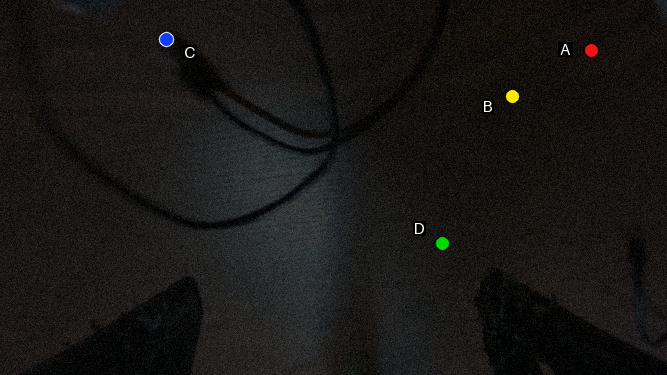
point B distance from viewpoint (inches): 8.3
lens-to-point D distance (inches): 10.6
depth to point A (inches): 7.7
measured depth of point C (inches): 7.6
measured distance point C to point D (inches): 9.4
